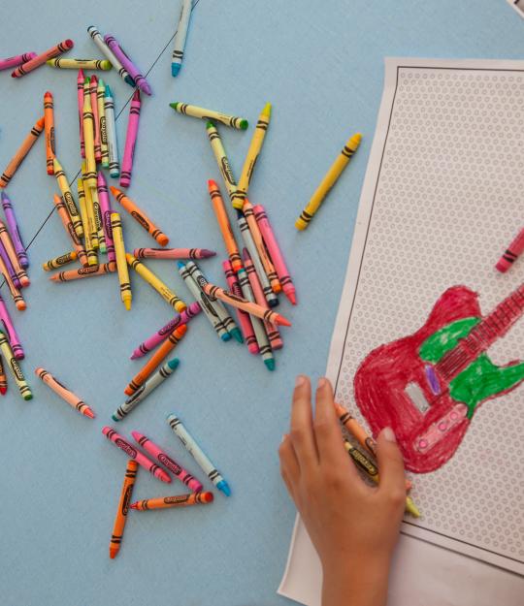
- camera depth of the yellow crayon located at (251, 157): 32 in
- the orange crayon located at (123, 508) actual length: 3 in
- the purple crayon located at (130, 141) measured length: 3 in
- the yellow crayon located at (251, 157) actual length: 4 in
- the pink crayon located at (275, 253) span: 3 in
